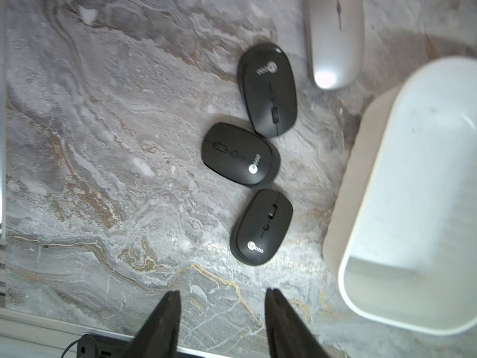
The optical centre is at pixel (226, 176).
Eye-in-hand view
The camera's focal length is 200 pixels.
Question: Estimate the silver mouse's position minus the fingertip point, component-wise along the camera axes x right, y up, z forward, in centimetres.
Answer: (12.0, 18.9, 11.7)

